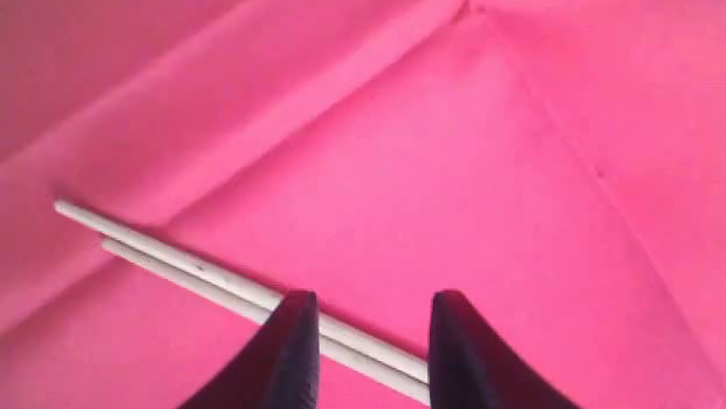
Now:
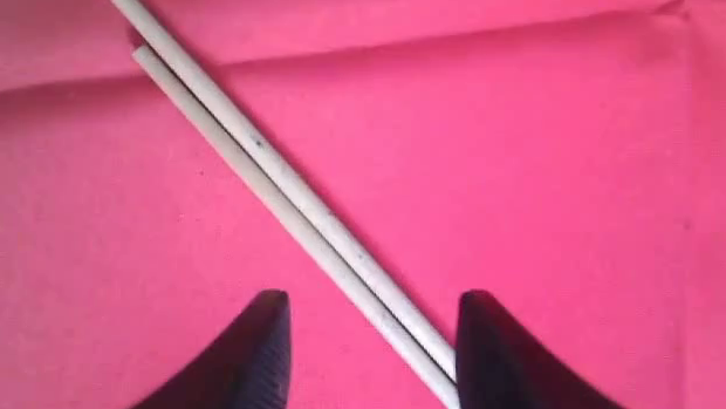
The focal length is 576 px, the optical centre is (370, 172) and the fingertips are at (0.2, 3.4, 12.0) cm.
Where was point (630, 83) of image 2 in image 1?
[466, 89]
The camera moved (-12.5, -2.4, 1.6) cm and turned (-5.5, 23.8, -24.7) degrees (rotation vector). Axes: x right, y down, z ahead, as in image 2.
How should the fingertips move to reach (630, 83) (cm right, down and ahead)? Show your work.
Match in image 1: (466, 89)
Lens distortion: small
Without the rotation = (466, 89) rotated by (5.5, -23.8, 24.7) degrees = (269, 29)
Disparity in x = 269 - 630 = -361 px
Pixels from centre = 269 - 370 = -101 px
Depth = (focal length * move right - pixels from centre * move ahead) / disparity = (576 * (-12.5) - (-101) * 1.6) / (-361) = (-7200 - (-161.6)) / (-361) = -7038.4 / (-361) = 19.5 cm
Right of the camera = (x - centre x) * depth / focal length = (630 - 370) * 19.5 / 576 = 8.8 cm
Down from the camera = (y - centre y) * depth / focal length = (83 - 172) * 19.5 / 576 = -3.0 cm
From the fingertips = (right, down, depth) - fingertips = (8.8, -3.0, 19.5) - (0.2, 3.4, 12.0) = (8.6, -6.4, 7.5) cm
Between the fingers? no
